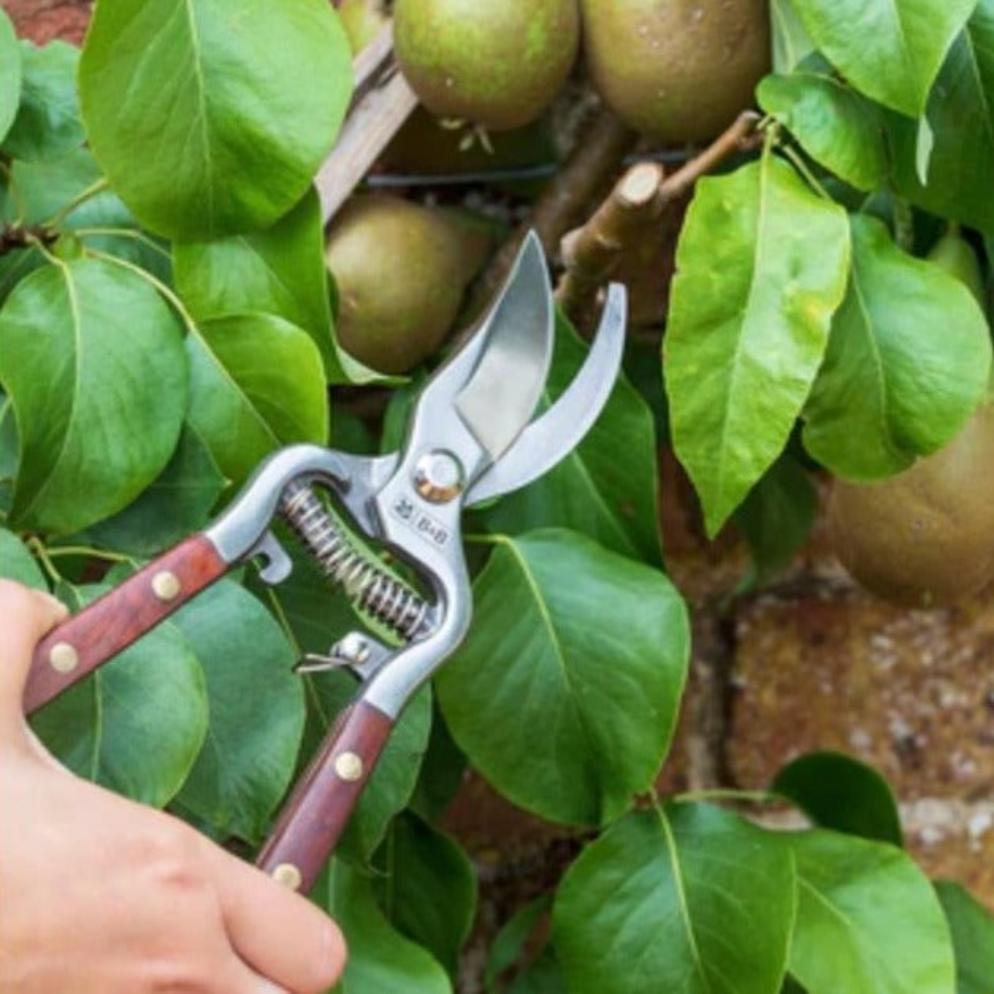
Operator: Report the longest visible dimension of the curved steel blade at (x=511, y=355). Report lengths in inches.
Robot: About 2.4 in
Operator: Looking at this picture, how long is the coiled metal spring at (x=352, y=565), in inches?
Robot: About 1.9 in
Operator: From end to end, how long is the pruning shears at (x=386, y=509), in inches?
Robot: About 7.1 in
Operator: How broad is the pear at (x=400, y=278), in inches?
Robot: About 2.1 in
